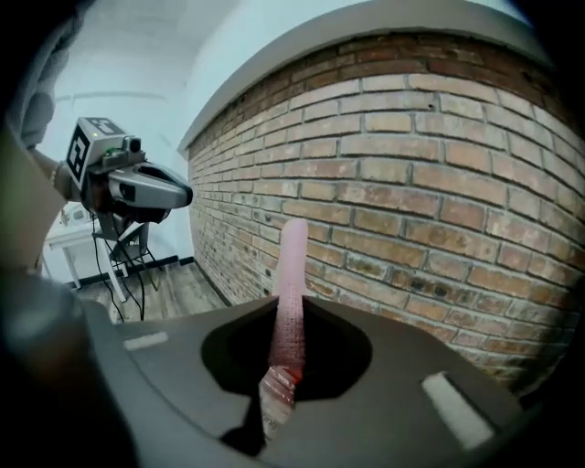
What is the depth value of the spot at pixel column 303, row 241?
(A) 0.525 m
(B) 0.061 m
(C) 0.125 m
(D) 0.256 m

(C)

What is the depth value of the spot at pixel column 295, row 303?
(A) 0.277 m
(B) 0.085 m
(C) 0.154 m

(B)

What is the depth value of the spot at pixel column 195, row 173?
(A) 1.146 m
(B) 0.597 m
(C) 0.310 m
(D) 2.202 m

(A)

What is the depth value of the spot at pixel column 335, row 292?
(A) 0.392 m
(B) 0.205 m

(A)

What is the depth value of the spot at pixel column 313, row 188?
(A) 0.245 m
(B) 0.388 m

(B)

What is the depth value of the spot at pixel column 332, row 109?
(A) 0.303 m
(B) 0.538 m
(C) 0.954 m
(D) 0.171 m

(A)

